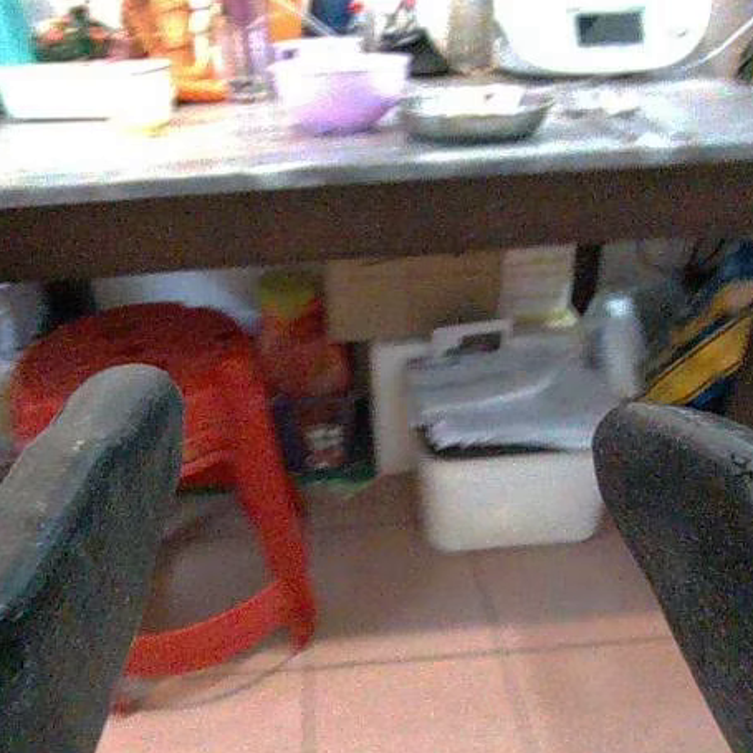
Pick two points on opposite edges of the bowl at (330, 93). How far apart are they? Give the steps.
Actual size ~ 12.3 cm
Opposite edges: (278, 93), (402, 93)
Apparent size = 402 - 278 = 124 px
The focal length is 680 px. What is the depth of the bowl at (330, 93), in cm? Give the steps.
Distance from the camera = focal length * actual size / apparent size = 680 * 12.3 / 124 = 67.5 cm
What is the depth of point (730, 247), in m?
1.090
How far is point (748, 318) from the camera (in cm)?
99.2
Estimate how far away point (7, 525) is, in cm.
6.3
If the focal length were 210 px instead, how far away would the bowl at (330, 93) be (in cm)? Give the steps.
Distance from the camera = focal length * actual size / apparent size = 210 * 12.3 / 124 = 20.8 cm
